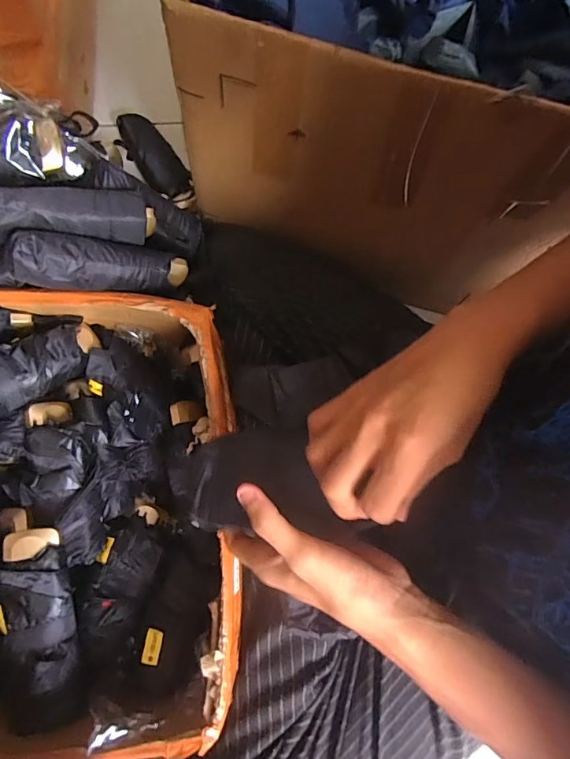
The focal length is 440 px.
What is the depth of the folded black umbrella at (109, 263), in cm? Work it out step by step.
Endpoints: (9, 258), (188, 272)
Physical size: about 18.1 cm
Apparent size = sqrt((188 - 9)^2 + (272 - 258)^2) = 180 px
Depth = focal length * physical size / apparent size = 440 * 18.1 / 180 = 44.2 cm
